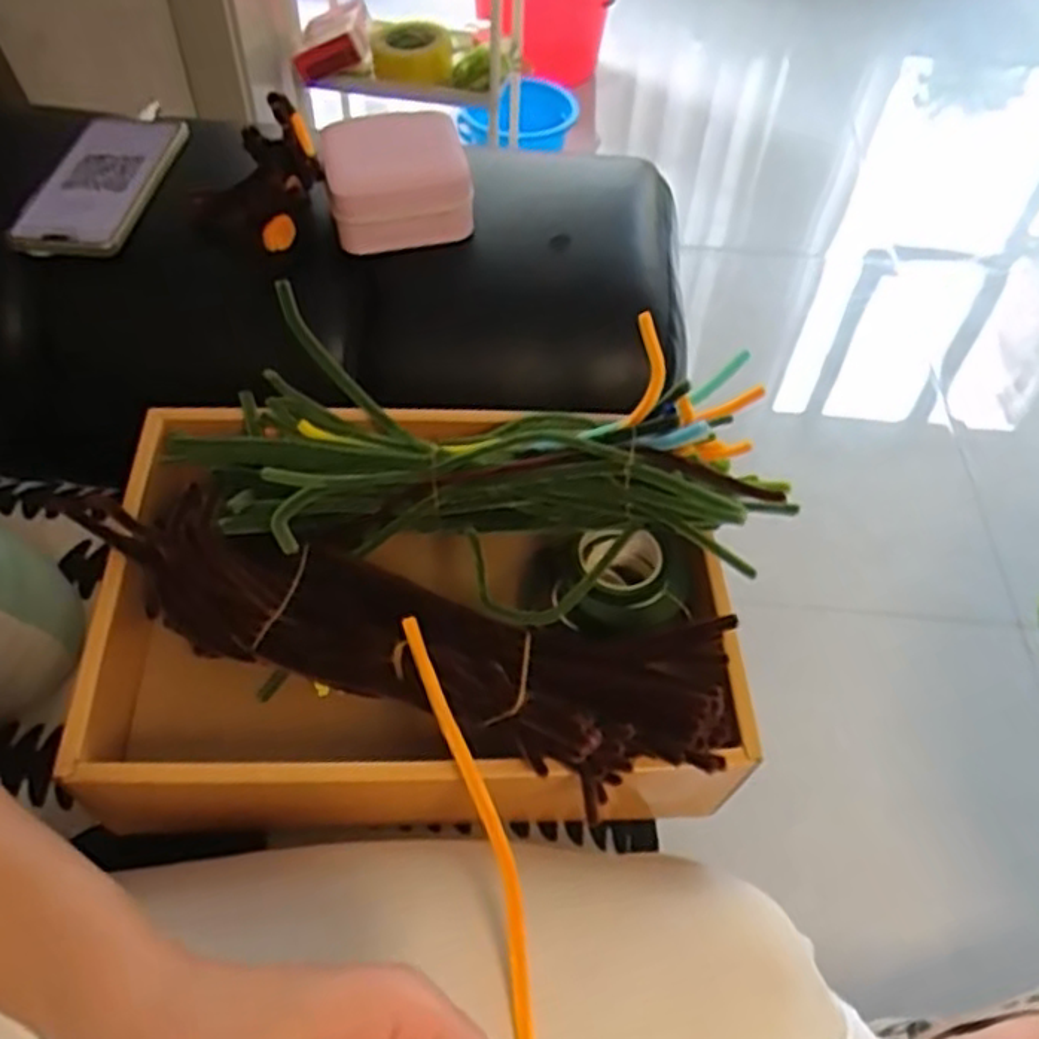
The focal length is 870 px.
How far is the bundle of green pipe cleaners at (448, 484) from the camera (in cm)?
48.8
